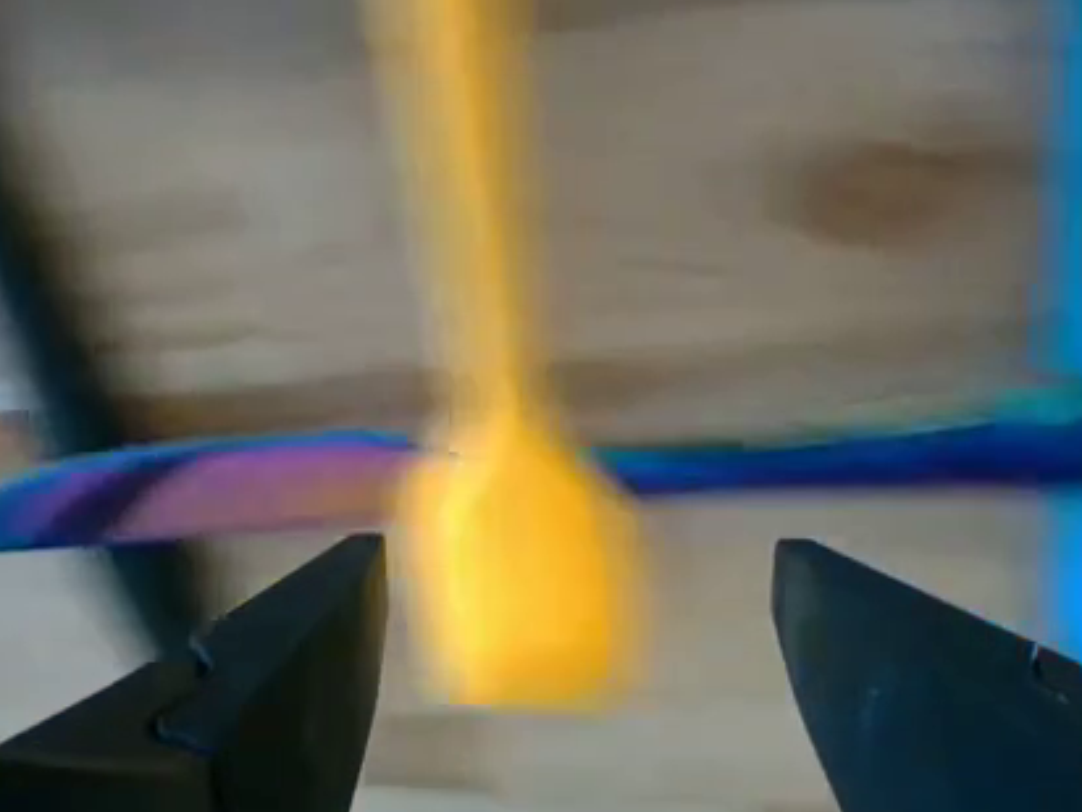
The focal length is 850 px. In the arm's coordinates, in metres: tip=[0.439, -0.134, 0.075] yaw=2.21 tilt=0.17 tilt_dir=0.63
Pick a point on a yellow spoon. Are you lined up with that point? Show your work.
Yellow spoon: at (505, 566)
Spot straight below the gripper: (551, 370)
Gap right in the image ≈ -0.009 m
Gap up in the image ≈ -0.027 m
Image right, in the arm's axes = (cos(yaw), sin(yaw)) = (cos(2.21), sin(2.21)) = (-0.597, 0.803)
Image up, in the arm's axes = (-sin(yaw), cos(yaw)) = (-0.803, -0.597)
Move = gap right × image right + gap up × image up = -0.009 × (-0.597, 0.803) + (-0.027) × (-0.803, -0.597) = (0.027, 0.009) m
New position = tip + move = (0.439, -0.134) + (0.027, 0.009) = (0.466, -0.125) m
Distance to move = √(0.027² + 0.009²) = 0.028 m
Lined up (within 0.02 m)? 0.028 ≥ 0.02, so no
